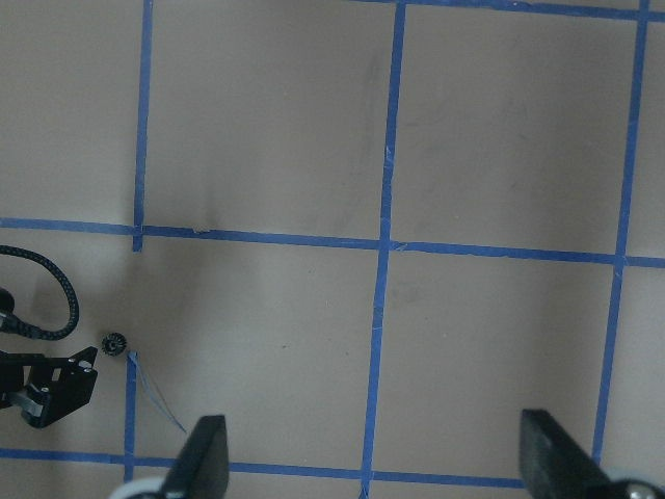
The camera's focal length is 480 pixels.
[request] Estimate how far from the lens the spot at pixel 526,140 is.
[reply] Around 48 cm.
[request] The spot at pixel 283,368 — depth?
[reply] Close to 49 cm.
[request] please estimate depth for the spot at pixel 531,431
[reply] 14 cm or so.
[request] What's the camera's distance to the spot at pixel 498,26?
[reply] The camera is 47 cm from the spot at pixel 498,26.
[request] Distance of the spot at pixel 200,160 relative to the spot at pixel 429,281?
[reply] Looks like 26 cm.
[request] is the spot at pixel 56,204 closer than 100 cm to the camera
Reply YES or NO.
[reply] YES.
